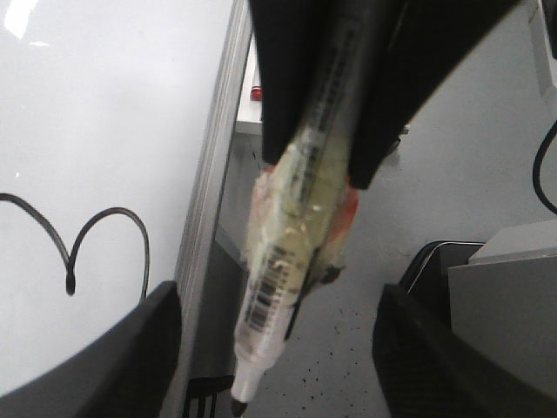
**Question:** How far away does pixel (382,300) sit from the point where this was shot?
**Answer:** about 105 mm

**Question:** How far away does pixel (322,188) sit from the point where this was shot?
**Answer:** about 98 mm

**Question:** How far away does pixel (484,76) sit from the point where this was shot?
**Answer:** about 1242 mm

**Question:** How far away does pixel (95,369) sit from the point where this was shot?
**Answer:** about 73 mm

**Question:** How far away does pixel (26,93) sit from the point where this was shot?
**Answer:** about 199 mm

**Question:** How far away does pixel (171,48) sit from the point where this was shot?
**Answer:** about 266 mm

